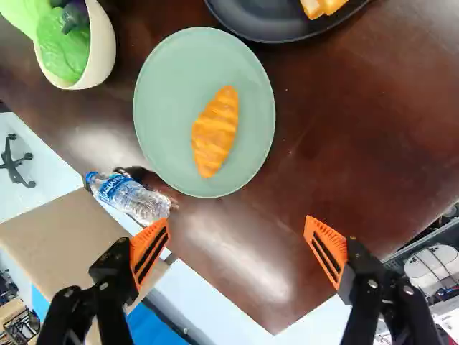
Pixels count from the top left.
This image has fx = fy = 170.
<question>Set the gripper width for the yellow-brown croissant: how wide is it? (Unit: inches)</question>
<answer>About 2.6 inches.</answer>
<question>Measure longest side of the yellow-brown croissant. (Unit: inches)</question>
<answer>I make the yellow-brown croissant about 5.4 inches.</answer>
<question>Work out how far the white bowl is from the yellow-brown croissant. (Unit: inches)</question>
<answer>Just about 9.2 inches.</answer>
<question>How far is it from the dark brown desk over to the round green plate at (162, 108)? (Unit: inches)</question>
<answer>About 11.3 inches, straight-line.</answer>
<question>What's the depth to the dark brown desk? (Unit: inches)</question>
<answer>8.9 inches from the camera.</answer>
